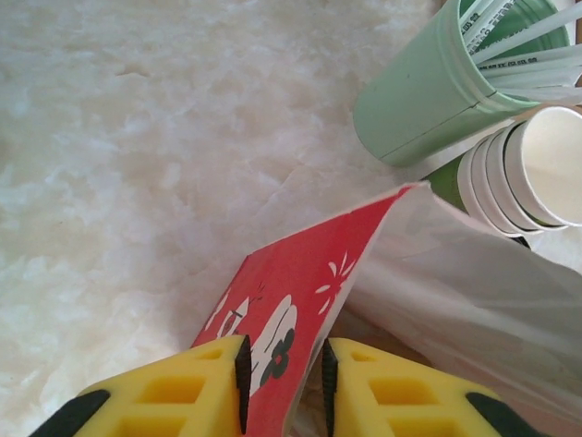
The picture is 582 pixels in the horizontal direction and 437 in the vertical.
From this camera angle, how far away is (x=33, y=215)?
0.966 feet

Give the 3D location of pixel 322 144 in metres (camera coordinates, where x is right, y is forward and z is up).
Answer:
(0.033, 0.380, 0.077)

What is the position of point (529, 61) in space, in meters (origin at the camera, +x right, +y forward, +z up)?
(0.189, 0.289, 0.125)

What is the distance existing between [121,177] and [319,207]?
18.7cm

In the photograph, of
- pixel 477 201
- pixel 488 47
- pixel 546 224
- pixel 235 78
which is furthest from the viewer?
pixel 235 78

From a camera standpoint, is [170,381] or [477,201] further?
[477,201]

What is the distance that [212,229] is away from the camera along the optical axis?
1.098 feet

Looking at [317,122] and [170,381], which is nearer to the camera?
[170,381]

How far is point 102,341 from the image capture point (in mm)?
295

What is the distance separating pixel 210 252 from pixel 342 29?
0.949 feet

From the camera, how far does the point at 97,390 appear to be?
0.210 feet

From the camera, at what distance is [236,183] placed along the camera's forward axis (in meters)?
0.348

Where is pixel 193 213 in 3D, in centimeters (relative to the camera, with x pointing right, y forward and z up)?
(-8.9, 33.2, 0.4)

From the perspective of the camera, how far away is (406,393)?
0.238 feet

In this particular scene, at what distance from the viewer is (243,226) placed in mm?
343

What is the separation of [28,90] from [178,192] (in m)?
0.154

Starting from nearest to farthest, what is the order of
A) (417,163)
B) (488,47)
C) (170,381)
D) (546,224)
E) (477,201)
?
(170,381) < (546,224) < (477,201) < (488,47) < (417,163)

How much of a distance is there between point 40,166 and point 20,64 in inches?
3.68

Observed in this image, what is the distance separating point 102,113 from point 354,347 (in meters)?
0.326

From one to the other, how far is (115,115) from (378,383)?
335 millimetres

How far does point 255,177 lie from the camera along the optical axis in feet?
1.162

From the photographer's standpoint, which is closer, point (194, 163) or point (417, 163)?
point (194, 163)

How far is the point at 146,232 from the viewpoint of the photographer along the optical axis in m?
0.318
